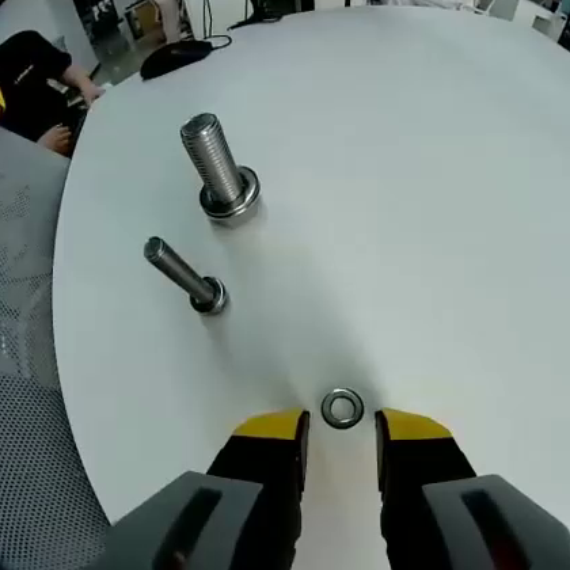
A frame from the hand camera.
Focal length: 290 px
Tell me the width of the washer in the real world. (in cm)
about 2.0 cm
